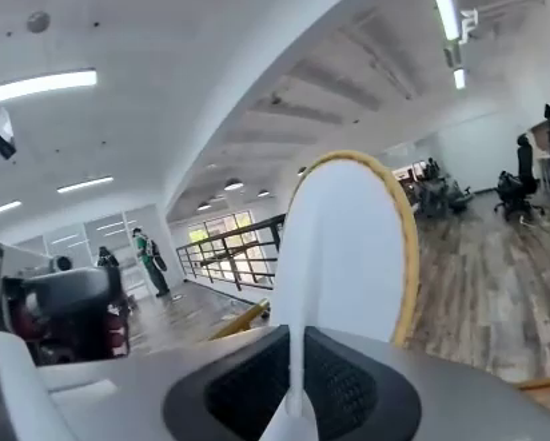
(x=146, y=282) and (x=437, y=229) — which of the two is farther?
(x=146, y=282)

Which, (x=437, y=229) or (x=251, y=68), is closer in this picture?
(x=251, y=68)

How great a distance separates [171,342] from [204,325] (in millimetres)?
454

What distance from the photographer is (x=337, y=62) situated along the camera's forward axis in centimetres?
323.6

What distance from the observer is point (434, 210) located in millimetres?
3530

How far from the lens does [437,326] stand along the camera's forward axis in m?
1.001

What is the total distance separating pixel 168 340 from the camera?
213.3 cm

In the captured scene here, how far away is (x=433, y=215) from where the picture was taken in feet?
11.841

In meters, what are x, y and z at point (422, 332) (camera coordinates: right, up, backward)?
(0.970, -0.751, -1.025)

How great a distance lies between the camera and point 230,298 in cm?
304.1

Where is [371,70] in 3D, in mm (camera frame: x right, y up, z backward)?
(2030, 3336, -3526)

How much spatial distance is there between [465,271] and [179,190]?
4.793 m

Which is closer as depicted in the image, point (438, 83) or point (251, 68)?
point (251, 68)

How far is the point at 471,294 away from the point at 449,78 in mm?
5863

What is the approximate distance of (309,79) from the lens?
3.566 metres

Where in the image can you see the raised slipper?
(342, 243)

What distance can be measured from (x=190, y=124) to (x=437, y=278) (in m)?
3.774

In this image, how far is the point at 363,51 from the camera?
2794mm
